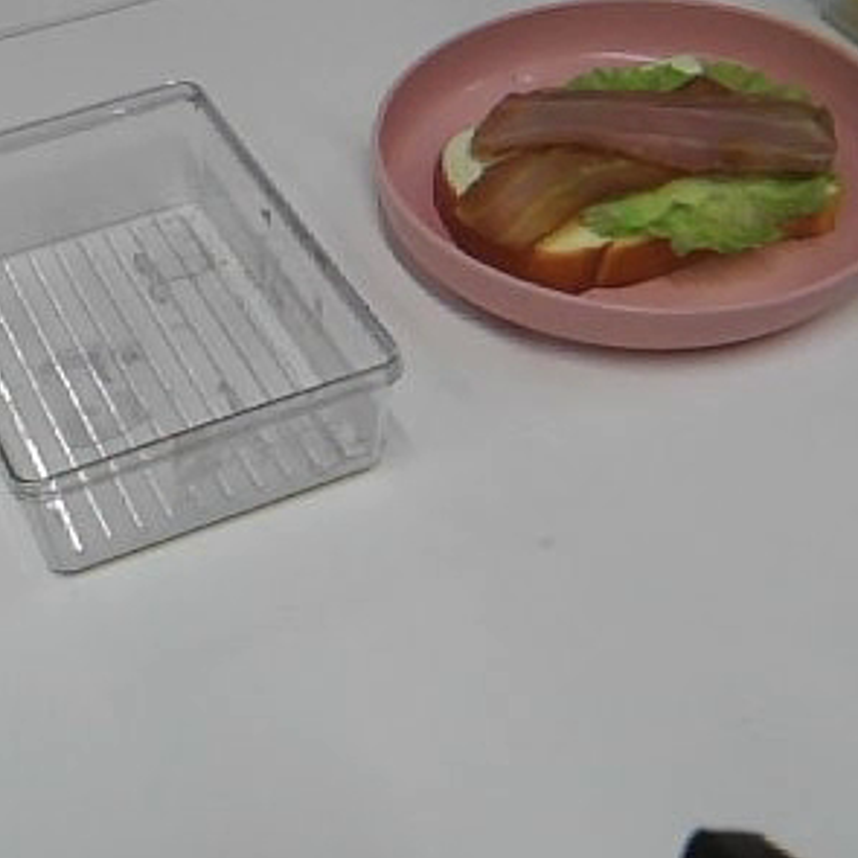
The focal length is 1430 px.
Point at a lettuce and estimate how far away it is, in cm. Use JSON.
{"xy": [702, 210], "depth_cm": 53.7}
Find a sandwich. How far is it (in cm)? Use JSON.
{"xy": [618, 175], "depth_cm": 54.2}
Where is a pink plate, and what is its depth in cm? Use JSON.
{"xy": [728, 298], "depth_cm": 53.5}
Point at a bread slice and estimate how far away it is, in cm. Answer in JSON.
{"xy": [574, 260], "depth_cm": 53.3}
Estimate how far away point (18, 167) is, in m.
0.563
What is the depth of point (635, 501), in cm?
48.0
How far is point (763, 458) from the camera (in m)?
0.490
